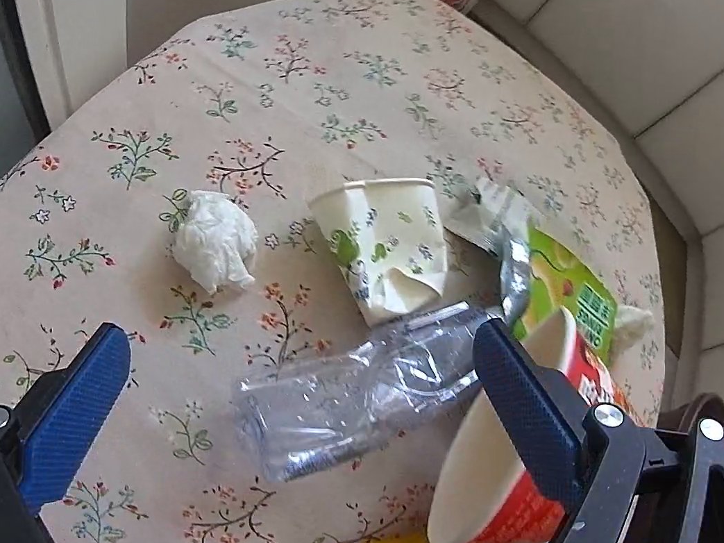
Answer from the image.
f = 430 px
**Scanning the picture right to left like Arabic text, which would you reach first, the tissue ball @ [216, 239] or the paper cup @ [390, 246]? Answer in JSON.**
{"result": "the paper cup"}

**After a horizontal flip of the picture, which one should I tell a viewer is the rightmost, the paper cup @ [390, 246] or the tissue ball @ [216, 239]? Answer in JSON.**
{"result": "the tissue ball"}

